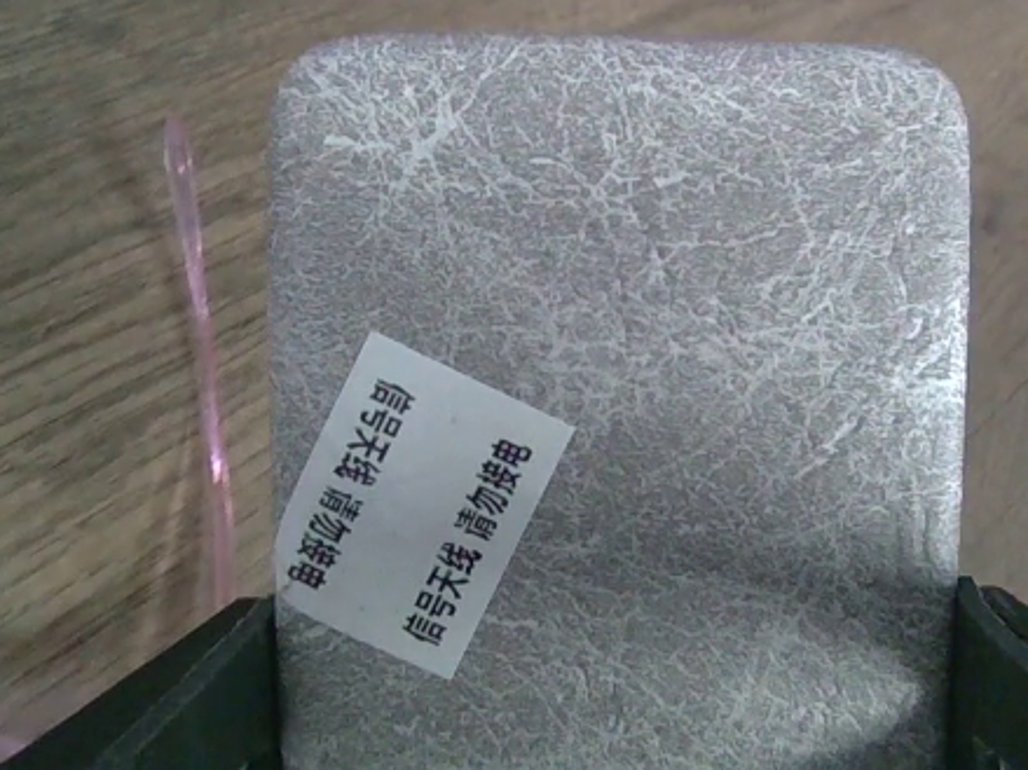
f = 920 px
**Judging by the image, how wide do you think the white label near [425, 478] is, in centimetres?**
About 2.0 cm

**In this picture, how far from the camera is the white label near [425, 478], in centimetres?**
About 8.1 cm

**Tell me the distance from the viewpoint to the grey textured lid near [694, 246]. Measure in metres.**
About 0.081 m

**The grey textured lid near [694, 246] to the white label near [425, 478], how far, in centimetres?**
About 3.1 cm

